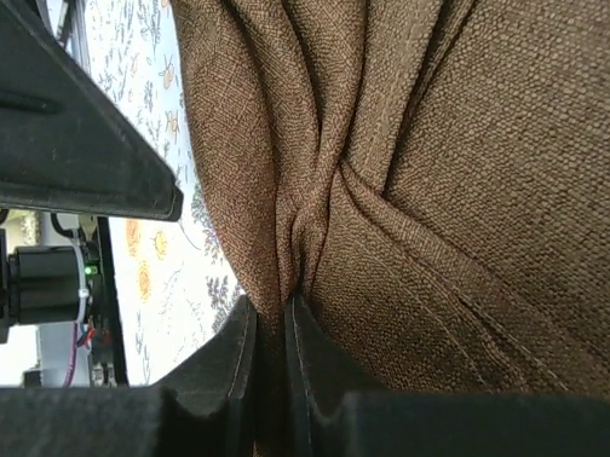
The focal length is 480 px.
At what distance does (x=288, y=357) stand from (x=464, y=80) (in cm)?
7.1

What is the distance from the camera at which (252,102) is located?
0.130m

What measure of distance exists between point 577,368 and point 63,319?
37.1cm

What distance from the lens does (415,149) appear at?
0.387 feet

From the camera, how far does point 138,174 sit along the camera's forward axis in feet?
0.395

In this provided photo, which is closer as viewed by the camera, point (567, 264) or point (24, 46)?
point (567, 264)

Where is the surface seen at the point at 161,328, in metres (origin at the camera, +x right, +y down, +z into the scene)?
(-0.082, 0.057, 0.265)

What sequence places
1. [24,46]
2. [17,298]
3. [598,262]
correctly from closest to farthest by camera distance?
[598,262] < [24,46] < [17,298]

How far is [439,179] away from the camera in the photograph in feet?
0.369

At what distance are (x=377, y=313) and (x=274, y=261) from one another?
0.033 m

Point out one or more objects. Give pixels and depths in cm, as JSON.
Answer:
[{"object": "napkin", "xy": [472, 129], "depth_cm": 10.5}]

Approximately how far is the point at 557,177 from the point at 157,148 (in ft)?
0.749

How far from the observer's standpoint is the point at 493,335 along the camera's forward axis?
10.0 centimetres

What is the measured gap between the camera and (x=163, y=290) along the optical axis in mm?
264

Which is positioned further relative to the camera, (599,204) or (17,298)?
(17,298)

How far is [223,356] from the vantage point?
0.301ft

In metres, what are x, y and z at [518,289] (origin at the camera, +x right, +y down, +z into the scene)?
(0.043, 0.012, 0.097)

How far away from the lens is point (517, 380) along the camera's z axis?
9.5cm
